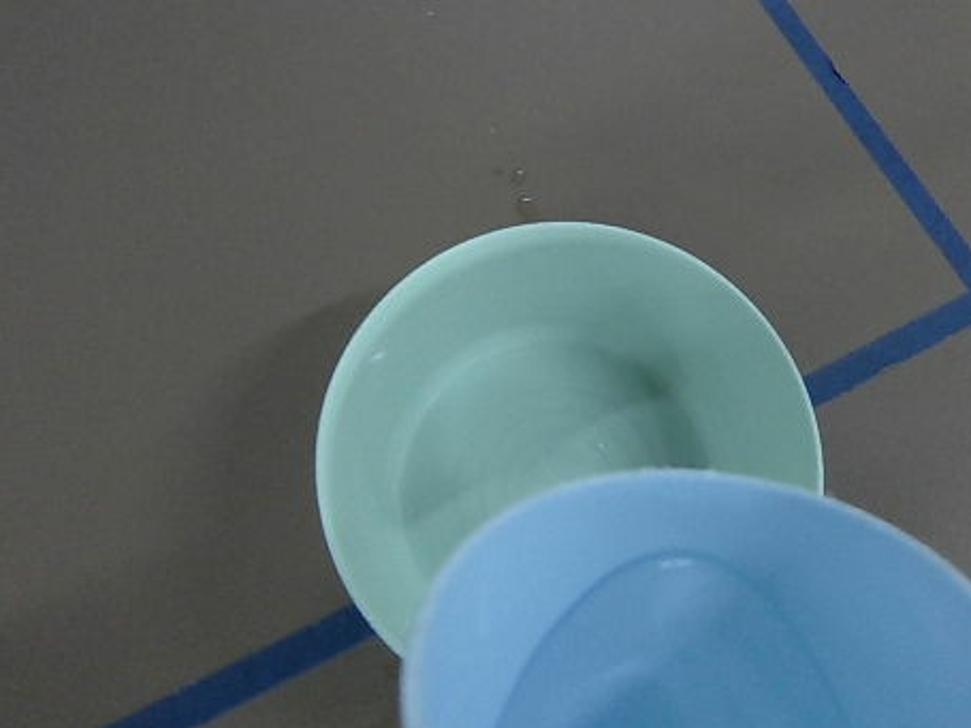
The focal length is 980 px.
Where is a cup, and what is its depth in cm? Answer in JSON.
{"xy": [543, 357], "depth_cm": 28.2}
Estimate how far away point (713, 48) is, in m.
0.348
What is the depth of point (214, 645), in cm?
24.6
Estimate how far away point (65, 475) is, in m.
0.259
